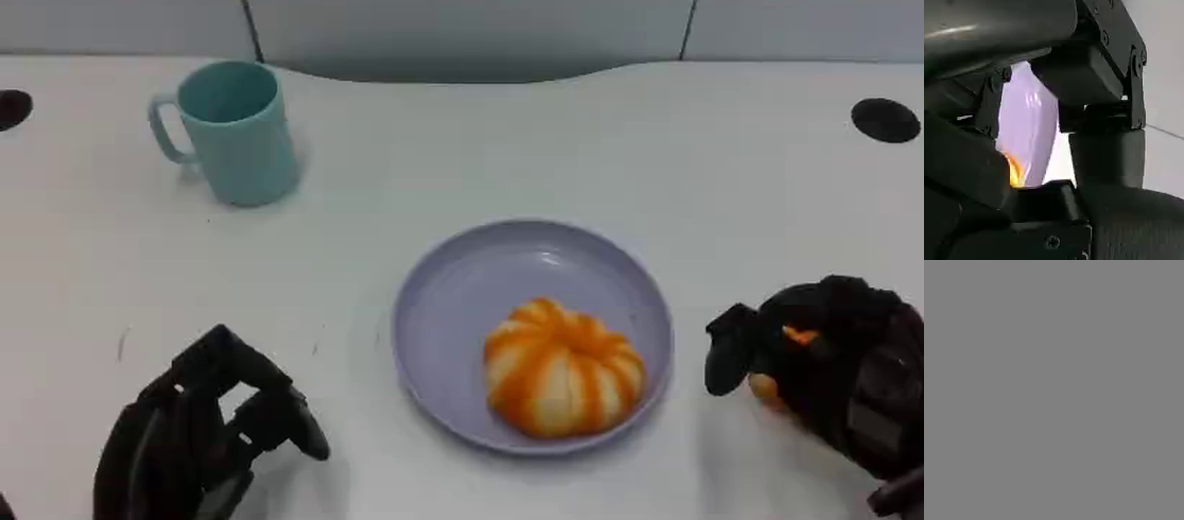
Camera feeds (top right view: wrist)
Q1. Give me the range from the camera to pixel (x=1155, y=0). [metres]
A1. Around 0.455 m.

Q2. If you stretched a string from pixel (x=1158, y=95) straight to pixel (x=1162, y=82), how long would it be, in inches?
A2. It's about 0.8 in.

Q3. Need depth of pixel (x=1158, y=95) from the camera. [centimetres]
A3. It's roughly 51.8 cm from the lens.

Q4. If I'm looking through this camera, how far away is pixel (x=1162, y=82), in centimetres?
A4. That's 50.5 cm.

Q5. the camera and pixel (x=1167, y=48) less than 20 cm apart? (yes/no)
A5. No.

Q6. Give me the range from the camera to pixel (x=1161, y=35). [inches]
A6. Pixel (x=1161, y=35) sits about 18.6 in away.

